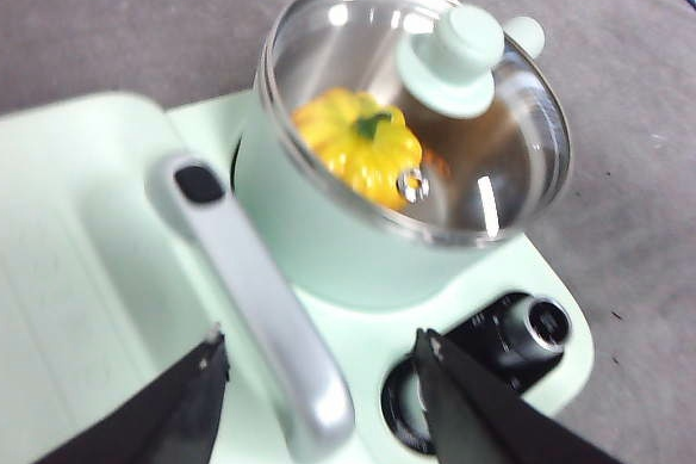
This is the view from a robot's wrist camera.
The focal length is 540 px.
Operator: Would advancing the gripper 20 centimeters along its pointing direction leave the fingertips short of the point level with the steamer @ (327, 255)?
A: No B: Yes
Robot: A
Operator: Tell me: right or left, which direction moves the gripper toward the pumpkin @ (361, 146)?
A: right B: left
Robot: A
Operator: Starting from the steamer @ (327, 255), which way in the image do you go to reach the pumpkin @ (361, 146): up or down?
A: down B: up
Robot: B
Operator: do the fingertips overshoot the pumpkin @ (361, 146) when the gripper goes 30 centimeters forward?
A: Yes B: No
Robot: A
